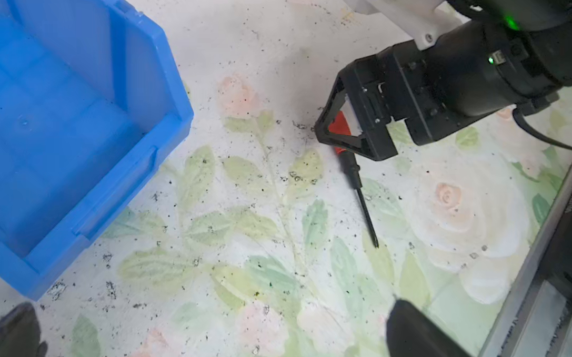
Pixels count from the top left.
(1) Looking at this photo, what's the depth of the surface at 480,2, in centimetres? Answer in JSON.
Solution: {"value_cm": 17.3}
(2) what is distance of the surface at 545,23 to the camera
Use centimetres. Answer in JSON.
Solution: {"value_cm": 17.8}
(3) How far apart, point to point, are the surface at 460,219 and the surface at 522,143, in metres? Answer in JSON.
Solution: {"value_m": 0.136}
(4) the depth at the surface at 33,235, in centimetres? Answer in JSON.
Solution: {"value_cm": 23.7}
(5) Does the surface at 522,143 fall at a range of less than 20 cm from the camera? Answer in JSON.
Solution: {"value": false}
